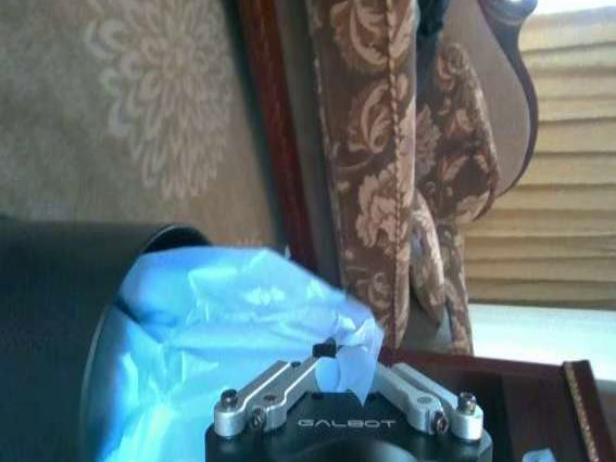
**Question:** What's the camera depth reading for pixel [545, 17]?
**Answer:** 198.5 cm

**Question:** Which one is more in the foreground, pixel [573, 27] or pixel [399, 428]?
**Answer:** Pixel [399, 428]

**Question:** Calculate the distance from pixel [399, 428] to pixel [545, 17].
**Answer:** 248.9 cm

**Question:** Estimate the real-world distance between pixel [535, 231] and pixel [437, 34].
**Answer:** 212.7 cm

**Question:** Judging from the image, how far is pixel [573, 27] from pixel [17, 31]?
**Answer:** 254.0 cm

**Question:** I want to know how far pixel [437, 34] is from the camera.
**Answer:** 115.6 cm

